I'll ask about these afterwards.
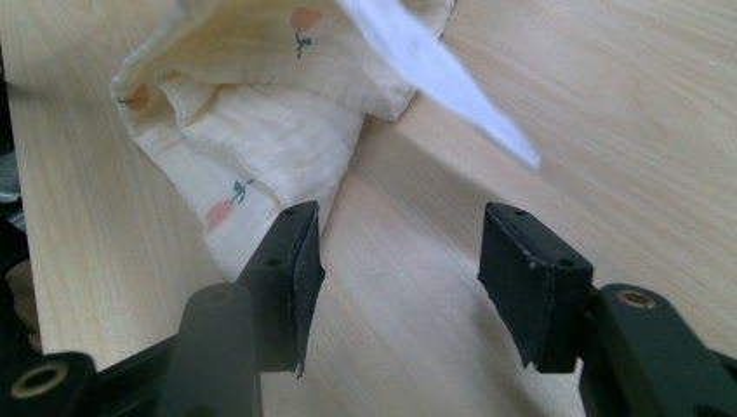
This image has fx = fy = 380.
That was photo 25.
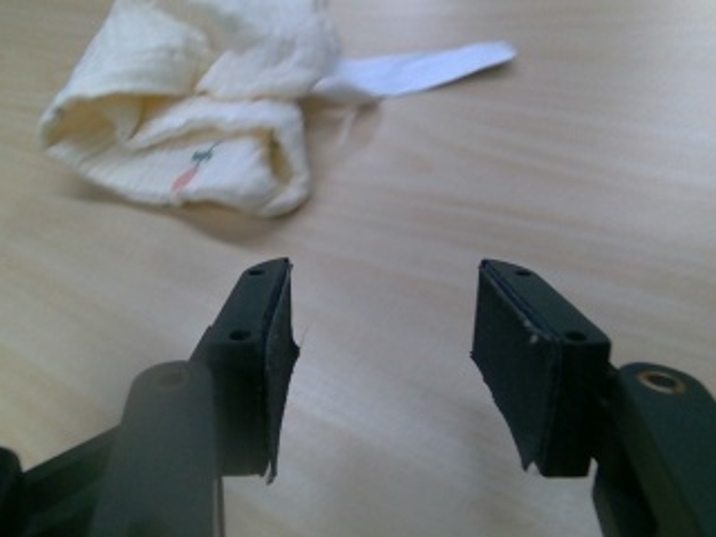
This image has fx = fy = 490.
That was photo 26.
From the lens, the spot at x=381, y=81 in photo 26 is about 230 mm away.
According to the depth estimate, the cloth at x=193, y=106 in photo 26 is 217 mm from the camera.
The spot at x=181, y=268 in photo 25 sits 151 mm from the camera.
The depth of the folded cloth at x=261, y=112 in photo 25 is 170 mm.
